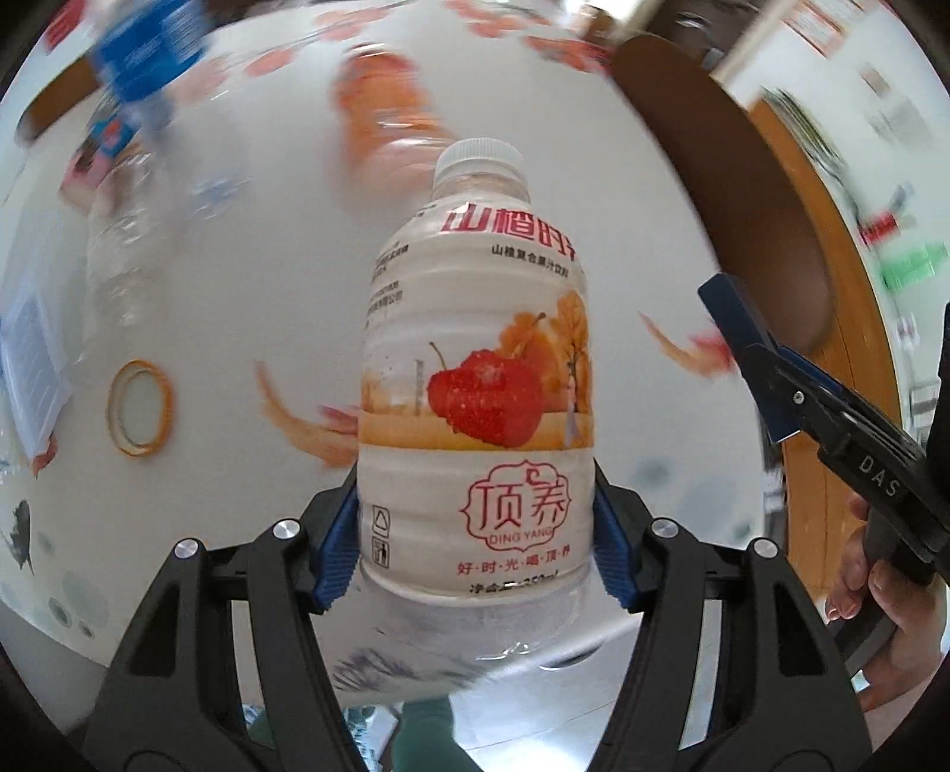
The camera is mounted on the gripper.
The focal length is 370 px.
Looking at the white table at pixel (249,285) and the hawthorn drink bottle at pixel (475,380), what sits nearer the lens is the hawthorn drink bottle.
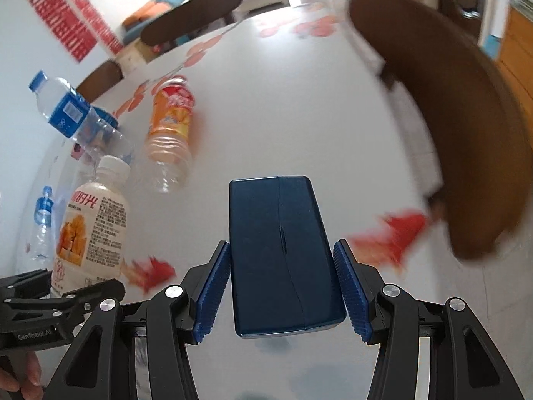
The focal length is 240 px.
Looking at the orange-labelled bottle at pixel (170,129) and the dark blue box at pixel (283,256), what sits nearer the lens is the dark blue box.
